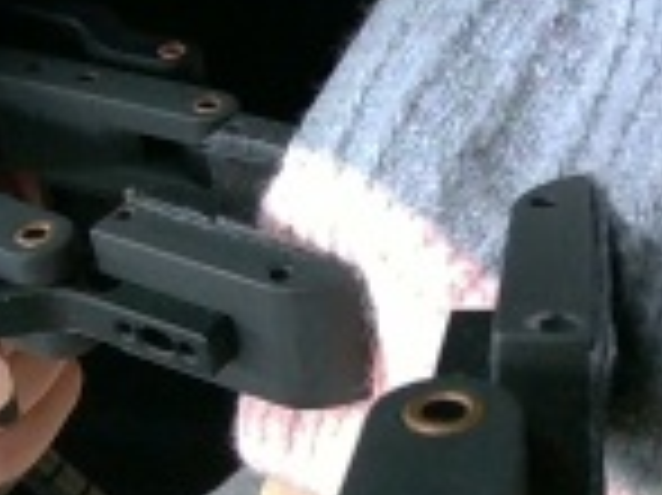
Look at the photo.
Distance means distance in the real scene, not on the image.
Question: How long would a straight line from the point at (29, 6) to the point at (344, 281) be? No need to be exact. Reply in plain English.
Answer: Around 107 millimetres, point to point.

Question: Say whether the point at (29, 6) sits closer to the lens than the point at (186, 227) does. True or false?
Answer: false

Question: Could you check which is nearer to the camera, the point at (110, 47) or the point at (344, 281)? Reply in plain English.
Answer: Going with the point at (344, 281).

Question: For this image, is the point at (340, 398) less than 70 millimetres away from the camera? True or false?
Answer: false

Question: How far into the scene is the point at (47, 146), counting from the camera? No need to be exact. Reply in plain English.
Answer: I'd estimate 198 millimetres.

Question: I'd like the distance from the camera to the point at (150, 321). No need to be exact. Reply in plain English.
Answer: I'd estimate 148 millimetres.

